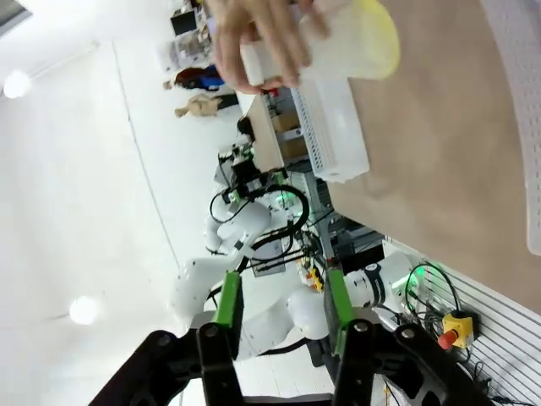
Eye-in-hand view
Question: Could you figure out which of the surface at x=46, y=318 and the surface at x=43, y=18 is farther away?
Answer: The surface at x=46, y=318 sits farther back.

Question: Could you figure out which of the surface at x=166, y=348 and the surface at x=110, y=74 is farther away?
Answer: The surface at x=110, y=74 sits farther back.

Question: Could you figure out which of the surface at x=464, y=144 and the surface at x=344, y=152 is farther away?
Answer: The surface at x=344, y=152 sits farther back.

